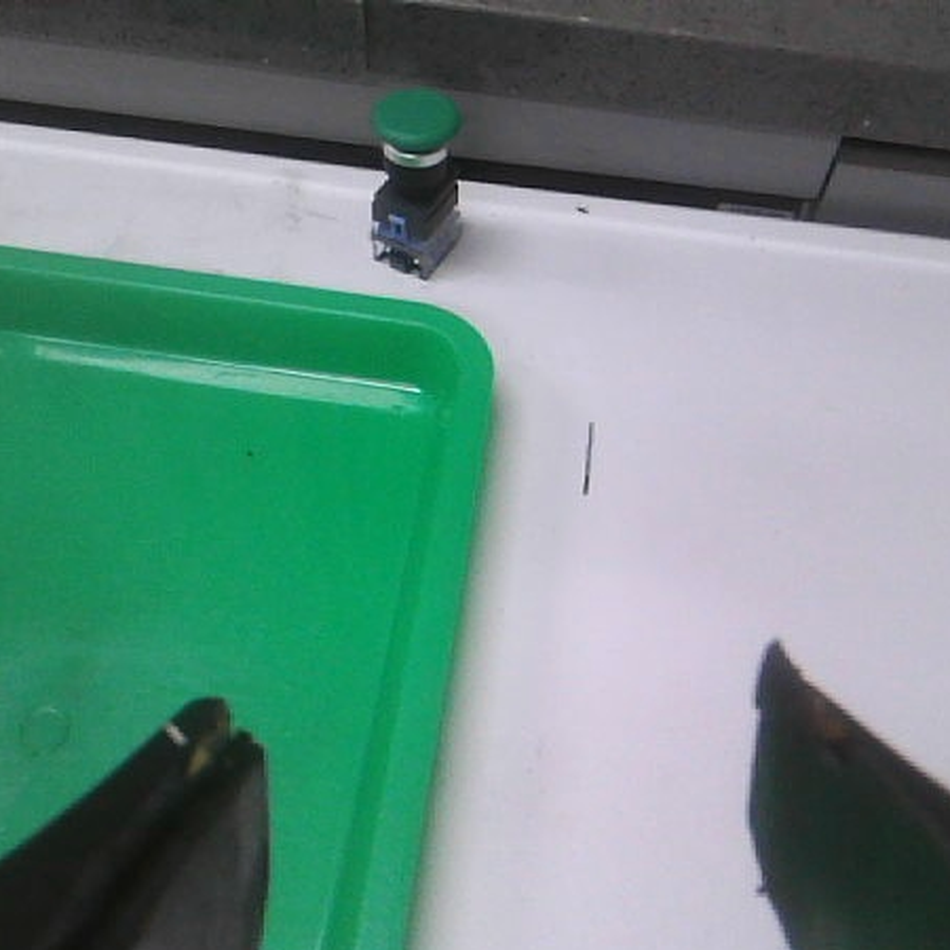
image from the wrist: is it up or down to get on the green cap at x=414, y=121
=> up
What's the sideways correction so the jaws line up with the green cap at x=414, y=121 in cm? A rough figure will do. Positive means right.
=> -3
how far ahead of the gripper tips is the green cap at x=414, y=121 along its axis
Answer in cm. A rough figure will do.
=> 37
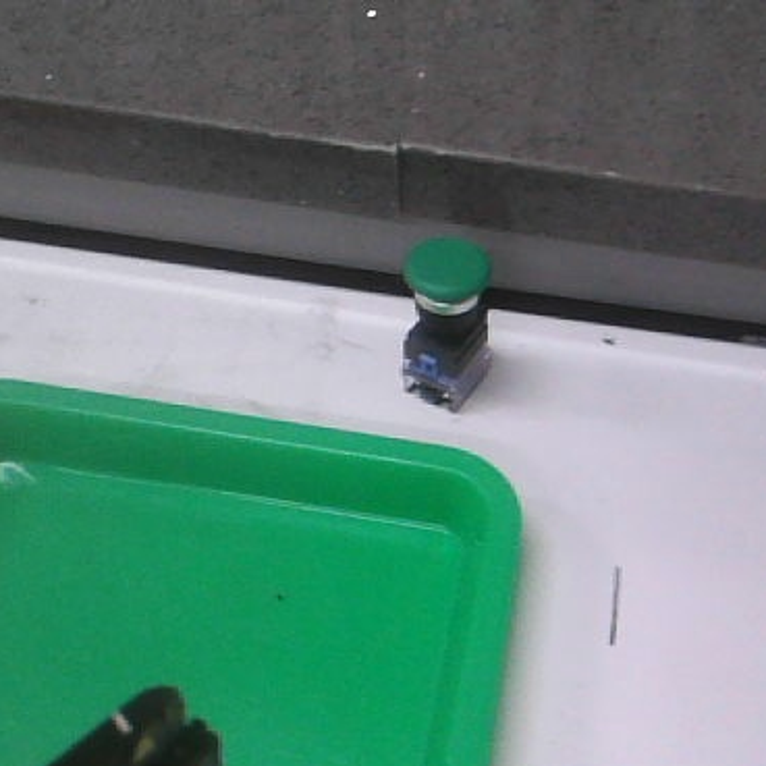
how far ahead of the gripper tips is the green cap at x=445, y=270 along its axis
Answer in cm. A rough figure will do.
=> 35
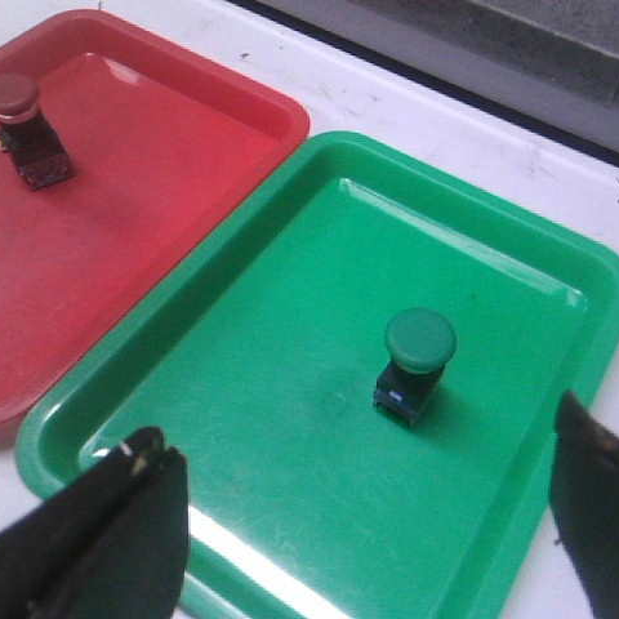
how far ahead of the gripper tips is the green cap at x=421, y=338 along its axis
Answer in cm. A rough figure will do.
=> 21
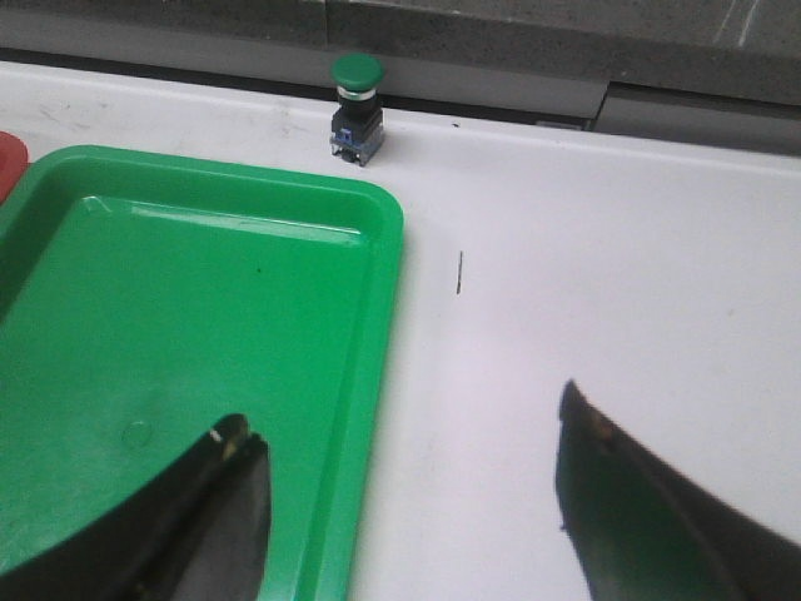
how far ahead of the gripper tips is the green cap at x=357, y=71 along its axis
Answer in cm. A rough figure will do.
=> 37
